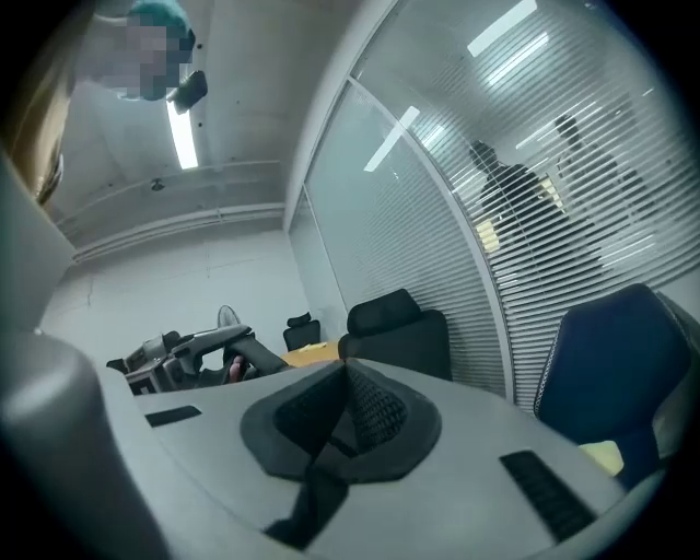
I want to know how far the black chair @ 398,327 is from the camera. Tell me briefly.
Roughly 72.2 centimeters.
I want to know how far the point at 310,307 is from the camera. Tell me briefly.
Roughly 235.6 centimeters.
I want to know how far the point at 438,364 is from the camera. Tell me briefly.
Roughly 56.2 centimeters.
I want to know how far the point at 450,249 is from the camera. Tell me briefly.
Roughly 61.1 centimeters.
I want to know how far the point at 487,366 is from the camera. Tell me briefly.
Roughly 53.1 centimeters.
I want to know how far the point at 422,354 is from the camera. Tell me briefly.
Roughly 61.3 centimeters.
